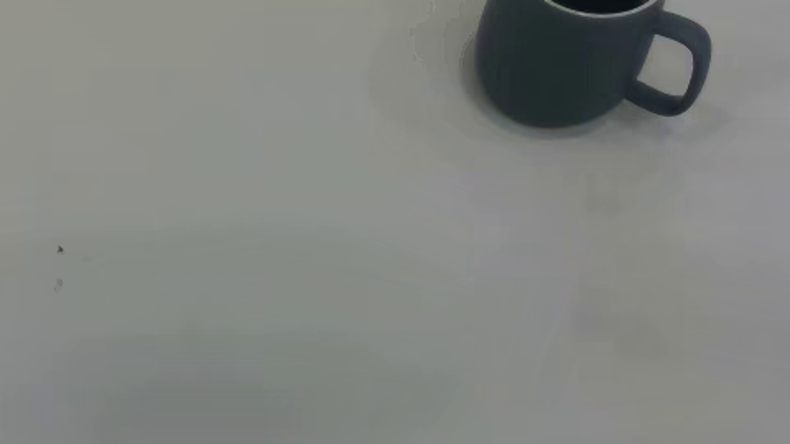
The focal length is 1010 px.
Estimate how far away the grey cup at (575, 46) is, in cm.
53.3
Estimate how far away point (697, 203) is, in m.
0.56
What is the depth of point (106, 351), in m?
0.52
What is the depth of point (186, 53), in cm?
60.6
